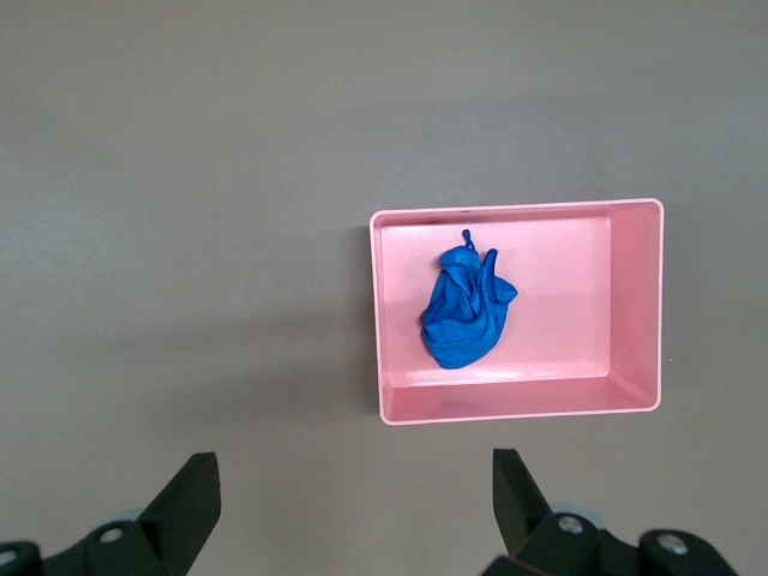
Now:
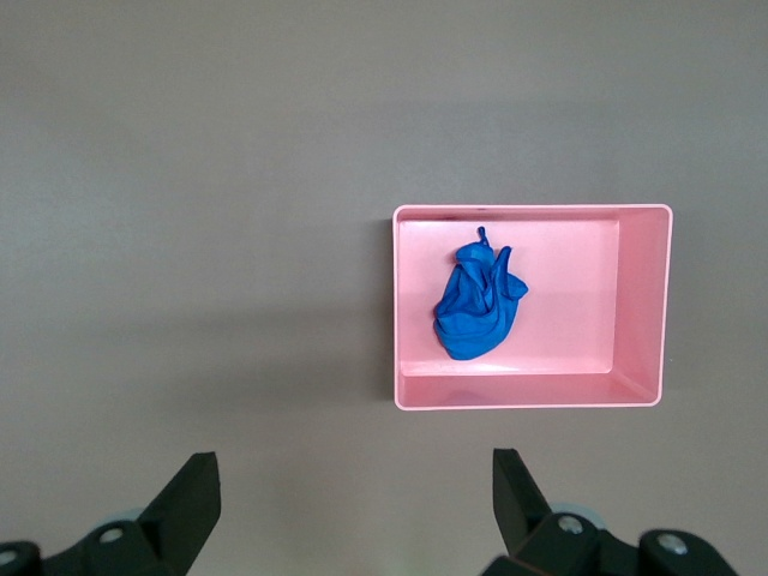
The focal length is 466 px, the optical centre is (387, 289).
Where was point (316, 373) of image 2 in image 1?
[301, 388]
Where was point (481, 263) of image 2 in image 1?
[466, 267]
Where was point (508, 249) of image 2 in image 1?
[494, 251]
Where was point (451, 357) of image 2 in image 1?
[440, 366]
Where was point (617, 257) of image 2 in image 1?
[609, 255]
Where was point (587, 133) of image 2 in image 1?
[572, 128]
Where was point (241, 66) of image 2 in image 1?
[210, 73]
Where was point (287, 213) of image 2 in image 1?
[264, 223]
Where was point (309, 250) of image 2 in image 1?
[288, 260]
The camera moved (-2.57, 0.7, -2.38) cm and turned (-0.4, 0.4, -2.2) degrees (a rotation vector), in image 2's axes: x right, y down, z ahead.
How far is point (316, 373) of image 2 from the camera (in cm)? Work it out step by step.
Match in image 1: (301, 388)
Lens distortion: small
With the camera's turn undone = (301, 388) rotated by (0.4, -0.4, 2.2) degrees = (294, 381)
Disparity in x = 294 - 316 = -22 px
Pixels from centre = 294 - 387 = -93 px
Depth = (focal length * move right - pixels from centre * move ahead) / disparity = (466 * (-2.57) - (-93) * (-2.38)) / (-22) = (-1197.62 - 221.34) / (-22) = -1418.96 / (-22) = 64.5 cm
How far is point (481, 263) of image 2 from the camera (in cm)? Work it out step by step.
Match in image 1: (466, 267)
Lens distortion: small
With the camera's turn undone = (466, 267) rotated by (0.4, -0.4, 2.2) degrees = (464, 267)
Disparity in x = 464 - 481 = -17 px
Pixels from centre = 464 - 387 = 77 px
Depth = (focal length * move right - pixels from centre * move ahead) / disparity = (466 * (-2.57) - 77 * (-2.38)) / (-17) = (-1197.62 - (-183.26)) / (-17) = -1014.36 / (-17) = 59.7 cm
